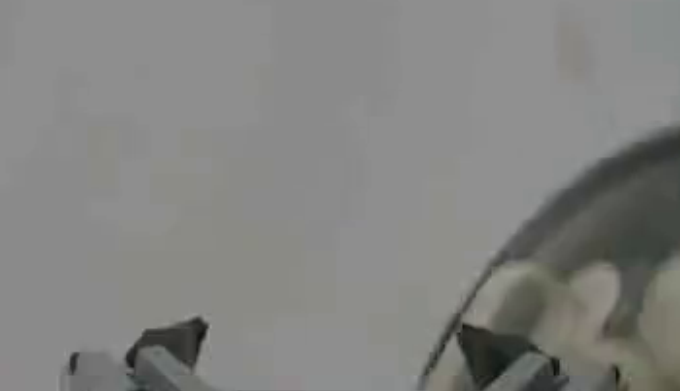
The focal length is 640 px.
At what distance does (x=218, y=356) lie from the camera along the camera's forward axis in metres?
0.556

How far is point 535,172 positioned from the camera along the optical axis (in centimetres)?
68.5

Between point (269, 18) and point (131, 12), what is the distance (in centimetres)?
12.1

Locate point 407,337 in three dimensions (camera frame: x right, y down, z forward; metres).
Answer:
(0.063, 0.136, 0.626)

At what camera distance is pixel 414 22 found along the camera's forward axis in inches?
24.68

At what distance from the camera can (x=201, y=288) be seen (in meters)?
0.549

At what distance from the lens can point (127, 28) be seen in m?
0.523

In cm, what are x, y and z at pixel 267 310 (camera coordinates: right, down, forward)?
(-6.6, 10.2, 57.3)

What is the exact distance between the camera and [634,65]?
73.4 centimetres

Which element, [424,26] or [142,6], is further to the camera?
[424,26]

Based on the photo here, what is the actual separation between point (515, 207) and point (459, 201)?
0.067 m

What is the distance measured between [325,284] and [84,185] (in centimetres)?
22.9

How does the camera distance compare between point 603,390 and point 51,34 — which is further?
point 51,34

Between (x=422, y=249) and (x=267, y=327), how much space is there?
0.170 meters

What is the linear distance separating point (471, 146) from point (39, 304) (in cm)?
42.3

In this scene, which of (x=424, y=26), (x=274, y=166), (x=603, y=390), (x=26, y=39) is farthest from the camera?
(x=424, y=26)

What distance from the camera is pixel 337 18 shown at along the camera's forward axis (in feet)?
1.955

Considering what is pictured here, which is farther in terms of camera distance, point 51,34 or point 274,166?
point 274,166

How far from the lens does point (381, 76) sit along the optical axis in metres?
0.614

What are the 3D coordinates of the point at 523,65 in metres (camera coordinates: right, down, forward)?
(0.190, -0.136, 0.677)

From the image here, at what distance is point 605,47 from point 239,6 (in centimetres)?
41.2

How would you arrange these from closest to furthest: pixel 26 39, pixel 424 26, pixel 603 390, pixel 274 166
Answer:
pixel 603 390 → pixel 26 39 → pixel 274 166 → pixel 424 26

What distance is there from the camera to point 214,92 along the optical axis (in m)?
0.552
